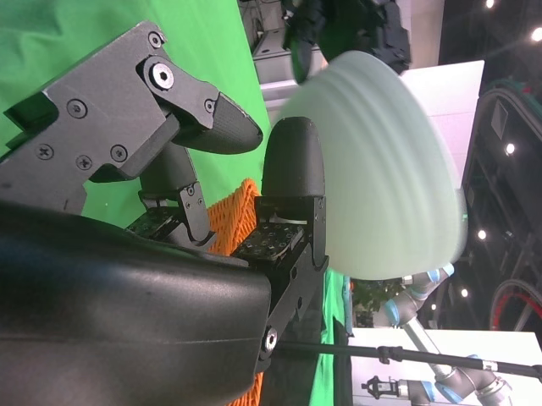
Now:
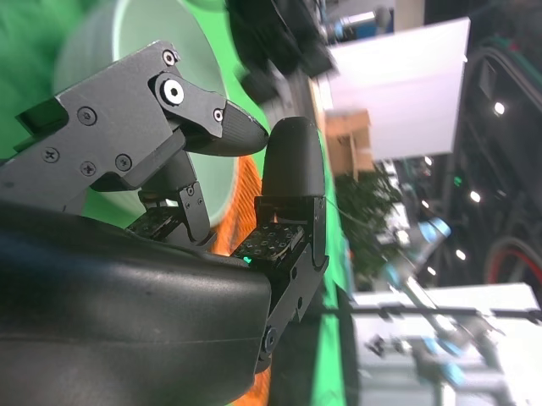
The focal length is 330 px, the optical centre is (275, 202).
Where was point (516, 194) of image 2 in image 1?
[525, 236]
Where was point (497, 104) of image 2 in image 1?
[508, 144]
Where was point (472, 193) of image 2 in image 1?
[480, 231]
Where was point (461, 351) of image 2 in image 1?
[462, 400]
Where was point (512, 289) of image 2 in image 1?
[519, 337]
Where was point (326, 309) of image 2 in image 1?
[323, 346]
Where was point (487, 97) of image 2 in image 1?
[498, 137]
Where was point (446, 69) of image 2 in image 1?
[459, 107]
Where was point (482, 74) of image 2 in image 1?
[494, 113]
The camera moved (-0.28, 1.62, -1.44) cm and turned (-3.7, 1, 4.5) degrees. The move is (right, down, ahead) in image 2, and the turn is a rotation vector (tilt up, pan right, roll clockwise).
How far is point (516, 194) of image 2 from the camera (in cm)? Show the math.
Match in image 1: (525, 236)
Lens distortion: small
Corrected for the turn = (525, 236) rotated by (3.7, -1, -4.5) degrees = (516, 195)
Shift in y = 195 - 194 = 1 px, too small to triangulate
Estimated depth: about 408.6 cm
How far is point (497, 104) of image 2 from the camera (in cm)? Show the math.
Match in image 1: (508, 144)
Lens distortion: small
Corrected for the turn = (508, 144) rotated by (3.7, -1, -4.5) degrees = (497, 105)
Shift in y = 105 - 104 = 1 px, too small to triangulate
Estimated depth: about 408.1 cm
